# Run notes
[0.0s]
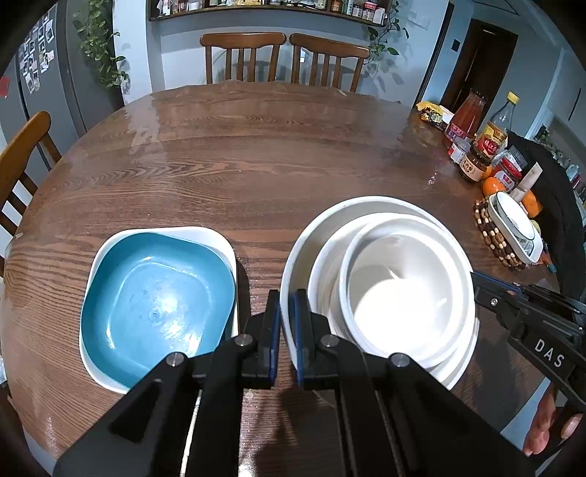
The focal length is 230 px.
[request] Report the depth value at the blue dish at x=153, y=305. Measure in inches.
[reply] 6.1
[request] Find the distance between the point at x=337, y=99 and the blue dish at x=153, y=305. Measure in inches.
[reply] 22.6
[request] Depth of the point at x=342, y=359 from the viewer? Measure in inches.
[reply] 2.6
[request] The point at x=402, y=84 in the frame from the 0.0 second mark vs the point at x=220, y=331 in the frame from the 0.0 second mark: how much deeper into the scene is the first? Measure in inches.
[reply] 39.6
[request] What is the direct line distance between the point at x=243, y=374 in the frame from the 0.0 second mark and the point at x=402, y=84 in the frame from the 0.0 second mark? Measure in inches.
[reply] 68.1
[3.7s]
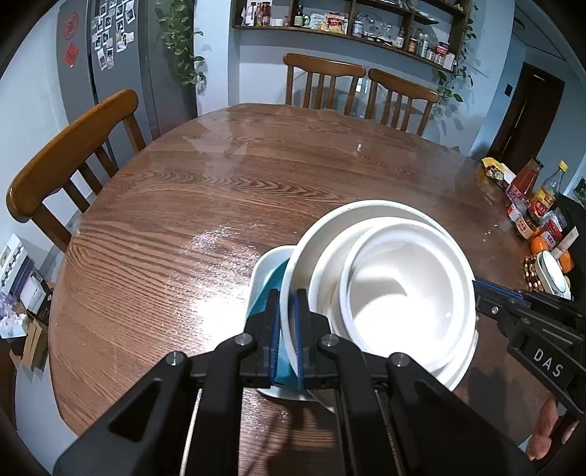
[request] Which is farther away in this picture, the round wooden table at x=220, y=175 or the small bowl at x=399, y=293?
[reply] round wooden table
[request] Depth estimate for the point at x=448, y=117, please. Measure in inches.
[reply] 43.2
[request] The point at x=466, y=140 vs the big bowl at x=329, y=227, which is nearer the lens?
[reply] big bowl at x=329, y=227
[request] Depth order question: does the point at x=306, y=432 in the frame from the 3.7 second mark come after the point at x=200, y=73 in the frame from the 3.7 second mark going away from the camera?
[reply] No
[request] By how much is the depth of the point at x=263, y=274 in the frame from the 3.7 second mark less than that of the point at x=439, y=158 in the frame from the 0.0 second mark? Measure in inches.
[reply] 7.6
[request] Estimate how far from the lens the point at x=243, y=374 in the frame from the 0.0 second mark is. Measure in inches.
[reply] 2.5
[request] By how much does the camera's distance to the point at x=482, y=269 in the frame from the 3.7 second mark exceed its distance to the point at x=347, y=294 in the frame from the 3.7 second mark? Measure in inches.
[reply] 6.6
